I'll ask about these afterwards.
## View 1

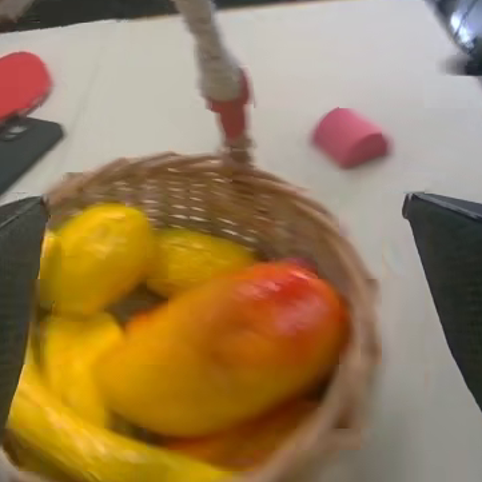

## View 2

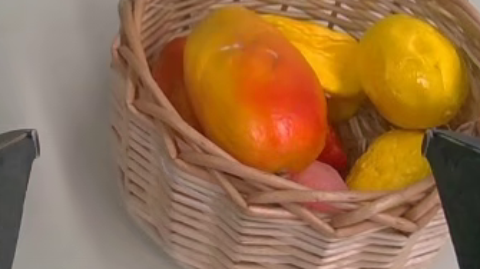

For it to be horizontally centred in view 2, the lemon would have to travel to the left.
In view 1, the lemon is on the left.
